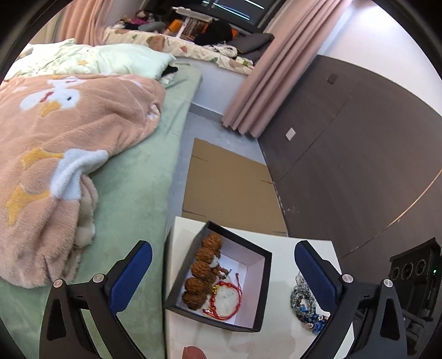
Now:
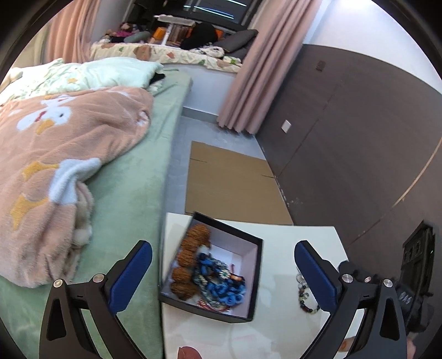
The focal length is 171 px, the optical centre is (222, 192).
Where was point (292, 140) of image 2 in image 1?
[295, 148]
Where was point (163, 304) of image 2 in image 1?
[169, 311]
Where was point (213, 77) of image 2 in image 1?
[223, 76]
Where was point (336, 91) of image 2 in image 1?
[345, 106]
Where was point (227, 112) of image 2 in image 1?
[233, 113]
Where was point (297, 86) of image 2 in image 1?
[306, 95]
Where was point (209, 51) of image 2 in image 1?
[223, 50]
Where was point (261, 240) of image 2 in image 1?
[270, 253]
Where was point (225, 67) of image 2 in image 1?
[236, 68]
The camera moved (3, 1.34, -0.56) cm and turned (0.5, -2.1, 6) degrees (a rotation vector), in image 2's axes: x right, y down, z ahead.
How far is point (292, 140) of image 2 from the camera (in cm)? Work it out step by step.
Same point in image 1: (295, 148)
Lens distortion: too large to triangulate
Depth by eye ≈ 116.6 cm
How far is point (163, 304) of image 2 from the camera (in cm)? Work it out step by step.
Same point in image 1: (169, 311)
Lens distortion: too large to triangulate
Depth by eye ≈ 17.0 cm
